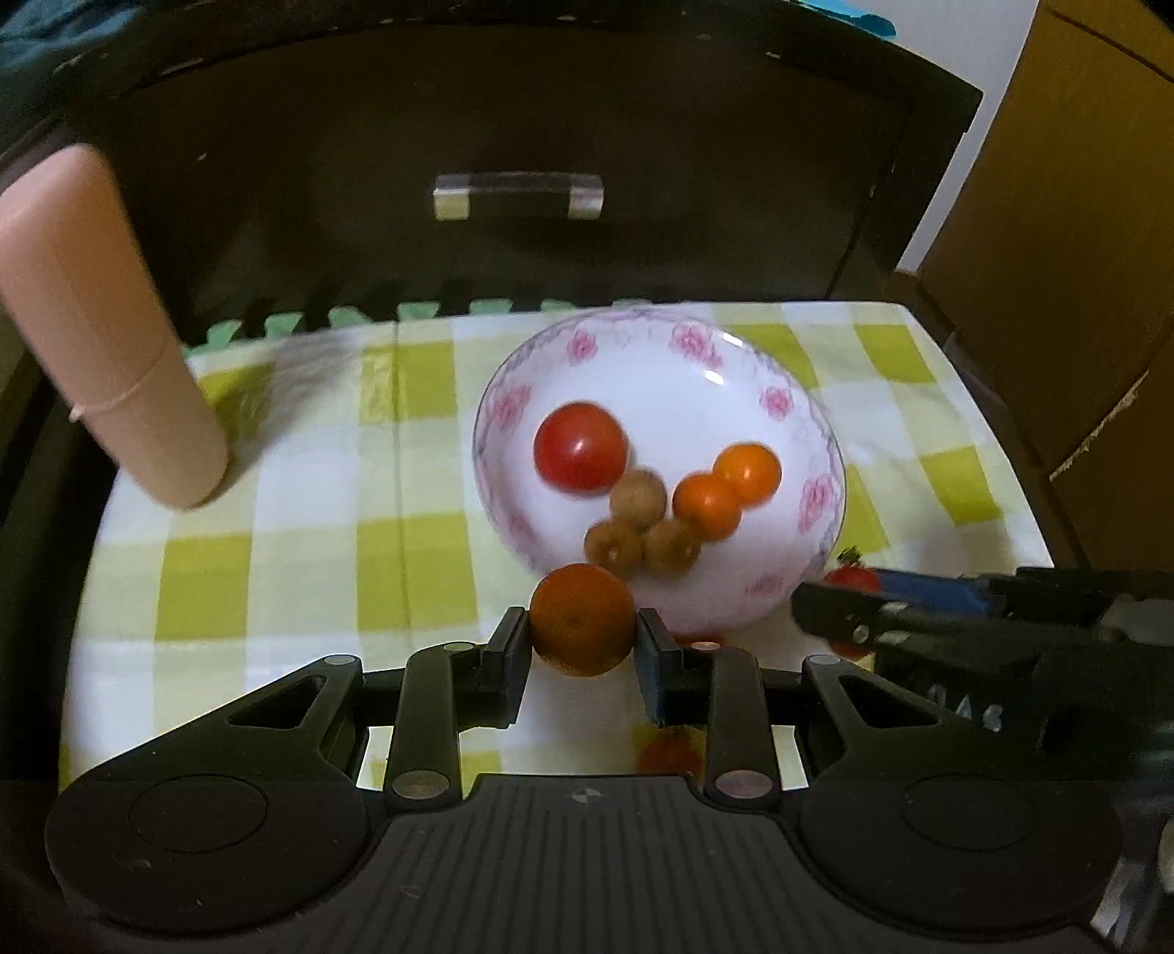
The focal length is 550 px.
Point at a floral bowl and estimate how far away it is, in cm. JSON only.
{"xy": [687, 389], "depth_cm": 30.1}
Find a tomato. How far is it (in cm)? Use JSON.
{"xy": [580, 445], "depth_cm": 23.6}
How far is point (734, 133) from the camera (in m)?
0.246
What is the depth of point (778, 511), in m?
0.265
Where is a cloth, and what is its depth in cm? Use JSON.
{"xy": [348, 534], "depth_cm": 24.4}
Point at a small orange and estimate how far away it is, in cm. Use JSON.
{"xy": [752, 468], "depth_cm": 24.9}
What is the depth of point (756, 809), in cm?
5.6
